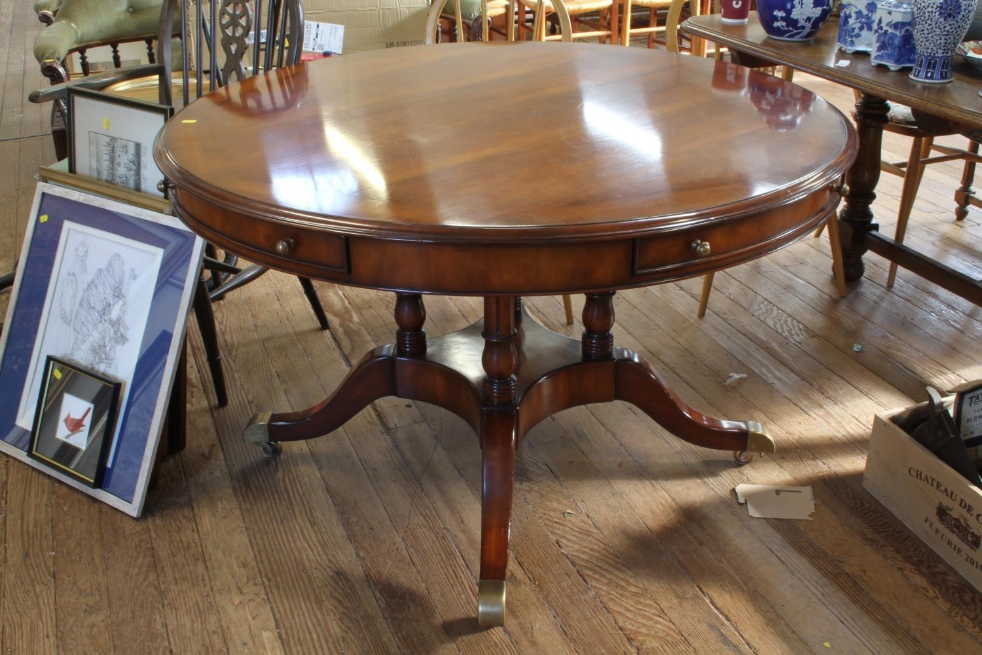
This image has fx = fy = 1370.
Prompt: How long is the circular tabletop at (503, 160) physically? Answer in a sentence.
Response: The longest visible dimension of the circular tabletop at (503, 160) is 1.12 m.

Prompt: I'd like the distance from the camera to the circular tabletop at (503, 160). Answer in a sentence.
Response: From the viewpoint of this photo, the circular tabletop at (503, 160) is 2.20 m away.

